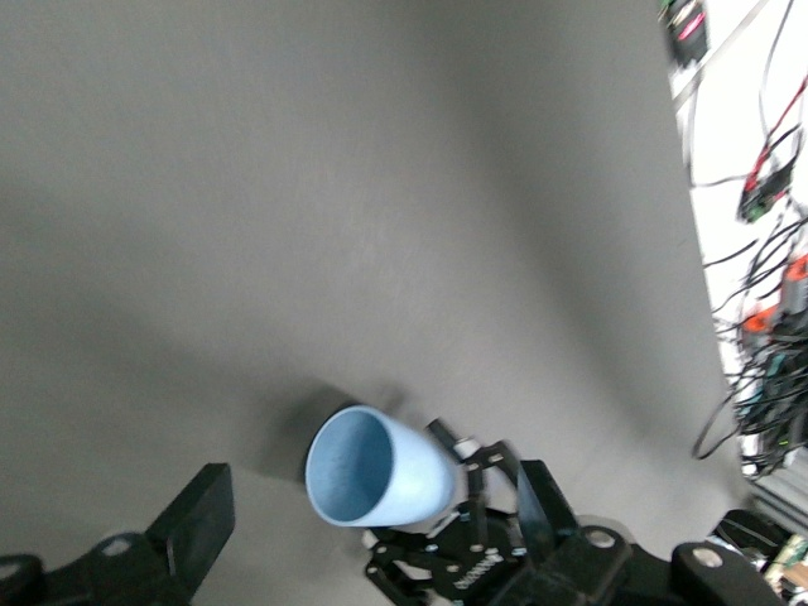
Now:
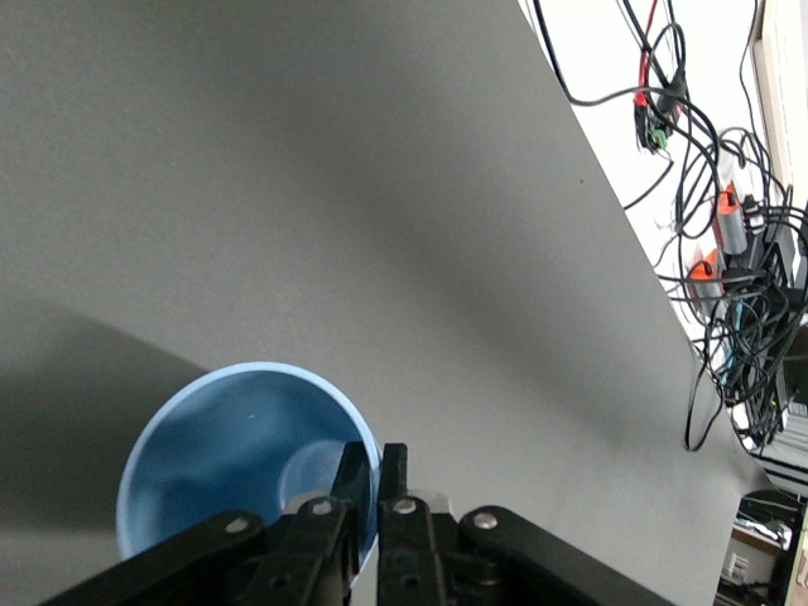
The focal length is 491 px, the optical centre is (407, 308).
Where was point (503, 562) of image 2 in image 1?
on the gripper
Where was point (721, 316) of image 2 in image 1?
[760, 361]
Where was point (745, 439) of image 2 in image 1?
[748, 465]
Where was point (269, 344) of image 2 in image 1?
[473, 319]
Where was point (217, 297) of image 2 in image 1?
[460, 289]
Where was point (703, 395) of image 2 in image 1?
[722, 418]
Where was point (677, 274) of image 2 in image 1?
[734, 319]
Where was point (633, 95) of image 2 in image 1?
[744, 179]
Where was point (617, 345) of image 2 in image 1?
[666, 363]
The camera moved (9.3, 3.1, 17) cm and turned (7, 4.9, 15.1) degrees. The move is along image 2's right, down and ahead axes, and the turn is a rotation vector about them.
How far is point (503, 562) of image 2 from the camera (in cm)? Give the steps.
Match in image 1: it moves with the camera, so can't triangulate
Estimated depth ≈ 10.0 cm
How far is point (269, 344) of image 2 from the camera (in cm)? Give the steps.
Match in image 1: (473, 319)
Lens distortion: small
Corrected for the turn = (473, 319) rotated by (-7, -4.9, -15.1) degrees = (440, 366)
Disparity in x = 440 - 269 = 171 px
Pixels from centre = 440 - 407 = 33 px
Depth = (focal length · move right - pixels from centre · move ahead) / disparity = (491 · 9.3 - 33 · 17) / 171 = (4566.3 - 561) / 171 = 4005.3 / 171 = 23.4 cm
